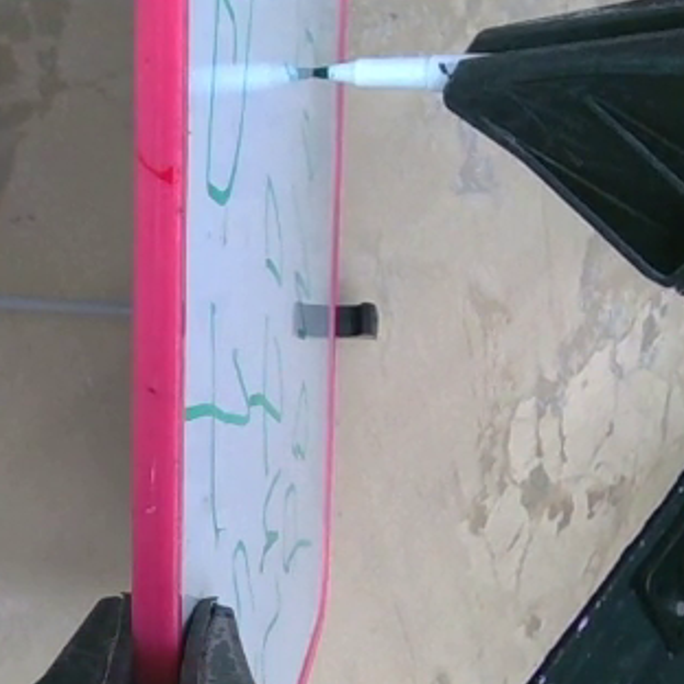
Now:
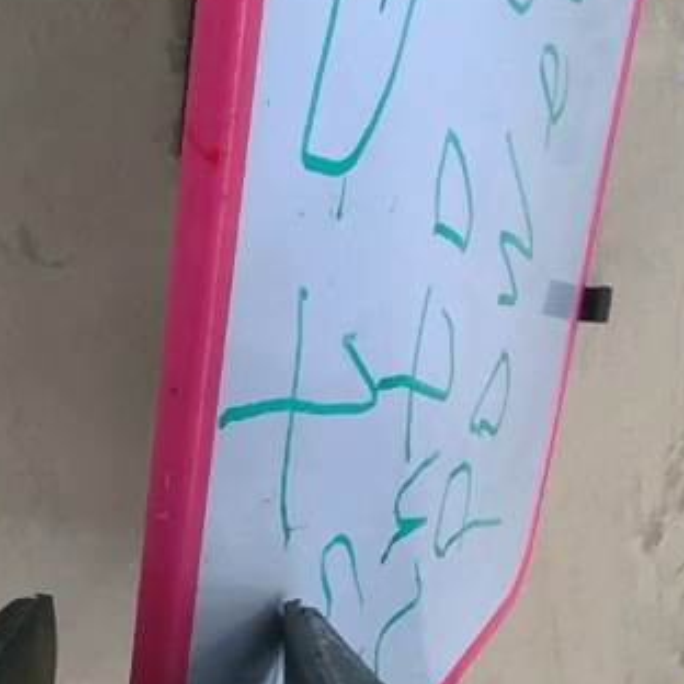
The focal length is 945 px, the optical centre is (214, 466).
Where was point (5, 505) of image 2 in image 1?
out of view
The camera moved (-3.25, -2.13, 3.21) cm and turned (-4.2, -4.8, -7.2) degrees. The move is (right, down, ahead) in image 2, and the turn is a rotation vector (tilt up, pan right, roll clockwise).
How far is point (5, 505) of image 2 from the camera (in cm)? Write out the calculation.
Match in image 1: out of view, so can't triangulate
Depth ≈ 28.8 cm
